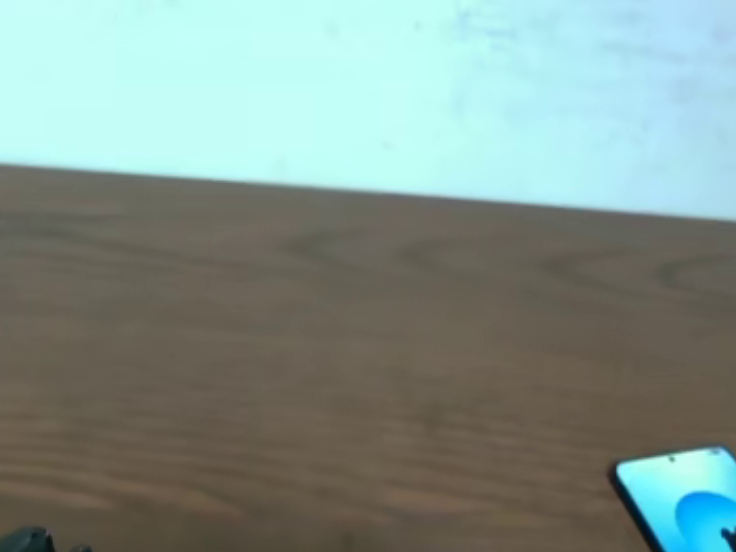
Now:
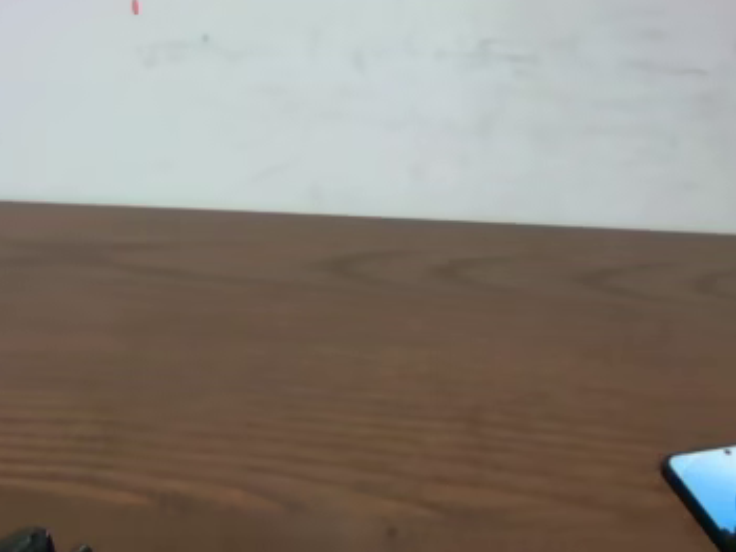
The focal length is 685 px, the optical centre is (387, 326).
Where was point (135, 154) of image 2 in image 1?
[96, 116]
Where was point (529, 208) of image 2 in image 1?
[500, 186]
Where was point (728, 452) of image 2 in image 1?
[672, 459]
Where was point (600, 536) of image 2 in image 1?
[546, 544]
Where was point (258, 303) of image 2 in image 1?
[223, 286]
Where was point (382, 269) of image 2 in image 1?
[349, 250]
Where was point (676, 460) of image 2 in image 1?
[623, 467]
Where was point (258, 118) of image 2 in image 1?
[226, 84]
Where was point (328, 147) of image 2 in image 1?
[297, 117]
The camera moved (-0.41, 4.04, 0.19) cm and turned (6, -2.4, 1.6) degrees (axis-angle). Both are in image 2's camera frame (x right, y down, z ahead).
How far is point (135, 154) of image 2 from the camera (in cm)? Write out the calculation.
In image 1: (96, 116)
Lens distortion: small
With the camera's turn undone = (96, 116) rotated by (-6, 2.4, -1.6) degrees = (132, 202)
Disparity in y = 202 − 154 = 48 px
Pixels from centre = 202 − 326 = -124 px
Depth = (focal length × move down − pixels from centre × move ahead) ÷ disparity = (685 × 4.04 − (-124) × 0.19) ÷ 48 = (2767.4 − (-23.56)) ÷ 48 = 2790.96 ÷ 48 = 58.1 cm
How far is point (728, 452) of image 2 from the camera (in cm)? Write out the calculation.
In image 1: (672, 459)
Lens distortion: small
With the camera's turn undone = (672, 459) rotated by (-6, 2.4, -1.6) degrees = (719, 530)
Disparity in y = 530 − 452 = 78 px
Pixels from centre = 530 − 326 = 204 px
Depth = (focal length × move down − pixels from centre × move ahead) ÷ disparity = (685 × 4.04 − 204 × 0.19) ÷ 78 = (2767.4 − 38.76) ÷ 78 = 2728.64 ÷ 78 = 35.0 cm
